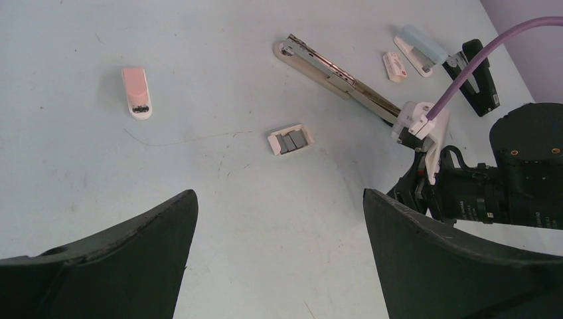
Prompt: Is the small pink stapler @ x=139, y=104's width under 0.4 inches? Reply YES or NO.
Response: NO

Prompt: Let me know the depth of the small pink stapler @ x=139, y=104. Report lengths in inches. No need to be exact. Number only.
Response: 14

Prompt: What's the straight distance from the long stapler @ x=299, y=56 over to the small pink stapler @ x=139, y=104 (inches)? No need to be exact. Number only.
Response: 10

